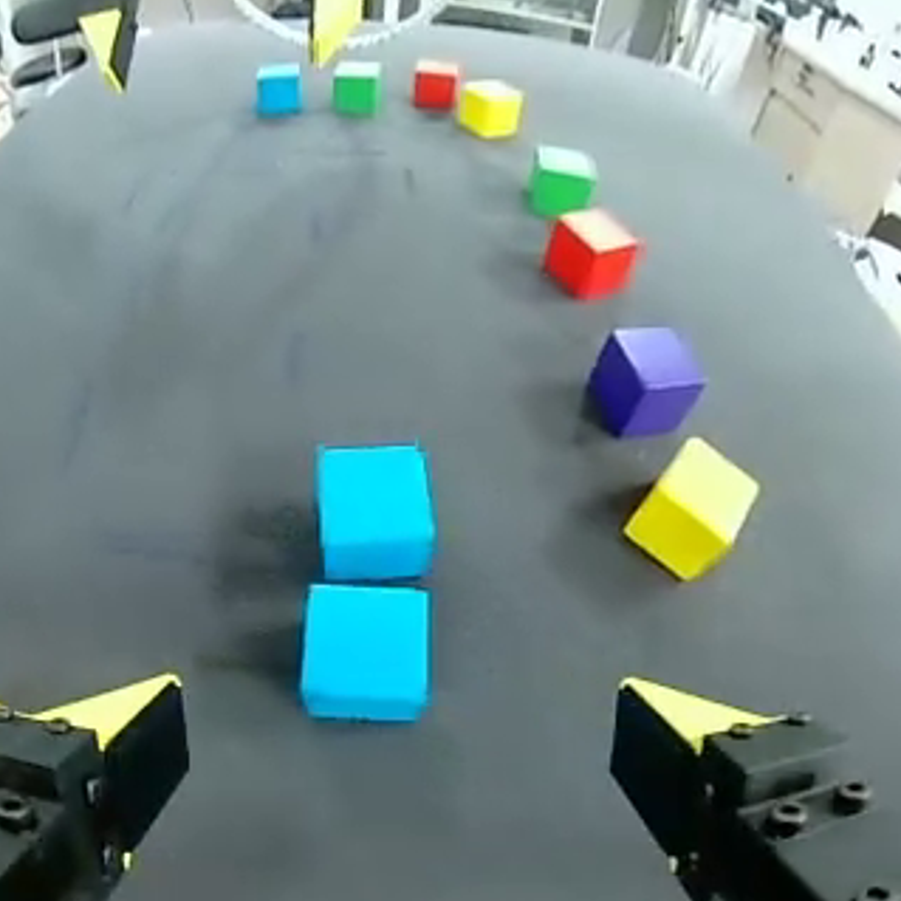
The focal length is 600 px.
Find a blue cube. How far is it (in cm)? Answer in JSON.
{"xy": [365, 634], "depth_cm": 14.7}
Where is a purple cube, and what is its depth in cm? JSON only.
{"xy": [642, 379], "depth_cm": 20.1}
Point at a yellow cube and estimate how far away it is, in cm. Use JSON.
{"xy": [687, 521], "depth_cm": 17.4}
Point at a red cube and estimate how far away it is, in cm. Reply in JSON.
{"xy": [591, 252], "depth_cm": 24.7}
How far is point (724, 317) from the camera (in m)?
0.275
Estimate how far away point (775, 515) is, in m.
0.208
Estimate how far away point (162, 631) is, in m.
0.170
